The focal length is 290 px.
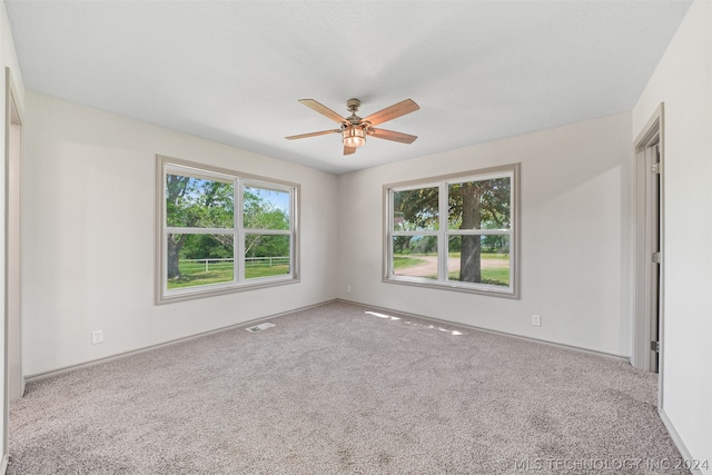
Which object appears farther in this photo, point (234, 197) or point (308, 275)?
point (308, 275)

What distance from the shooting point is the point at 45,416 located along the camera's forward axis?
1918 mm

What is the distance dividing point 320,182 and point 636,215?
13.3 feet

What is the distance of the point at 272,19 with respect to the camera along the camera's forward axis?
1.62 m

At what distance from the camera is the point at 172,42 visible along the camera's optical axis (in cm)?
181

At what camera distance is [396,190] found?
474 centimetres

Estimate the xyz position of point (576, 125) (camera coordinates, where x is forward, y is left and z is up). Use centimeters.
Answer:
(306, -230, 117)

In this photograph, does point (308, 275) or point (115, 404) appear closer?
point (115, 404)

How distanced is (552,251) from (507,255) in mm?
509

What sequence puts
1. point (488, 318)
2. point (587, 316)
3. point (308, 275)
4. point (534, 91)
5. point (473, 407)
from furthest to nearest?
point (308, 275) → point (488, 318) → point (587, 316) → point (534, 91) → point (473, 407)

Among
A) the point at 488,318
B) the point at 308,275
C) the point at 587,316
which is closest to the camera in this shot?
the point at 587,316

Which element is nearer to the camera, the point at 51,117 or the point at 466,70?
the point at 466,70

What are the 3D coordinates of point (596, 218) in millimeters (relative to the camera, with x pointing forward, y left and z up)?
(2945, -2418, 190)

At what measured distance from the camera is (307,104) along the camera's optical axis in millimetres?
1974

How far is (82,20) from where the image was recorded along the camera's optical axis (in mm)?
1634

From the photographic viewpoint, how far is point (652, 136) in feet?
7.64

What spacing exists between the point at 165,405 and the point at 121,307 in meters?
1.39

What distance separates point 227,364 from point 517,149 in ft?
12.7

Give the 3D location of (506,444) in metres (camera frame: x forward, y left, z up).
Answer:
(1.66, -0.85, -1.17)

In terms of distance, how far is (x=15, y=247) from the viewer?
2.08 meters

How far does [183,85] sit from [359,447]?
2826 millimetres

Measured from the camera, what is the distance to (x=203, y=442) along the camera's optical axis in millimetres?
1682

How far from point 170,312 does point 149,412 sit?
4.88 feet
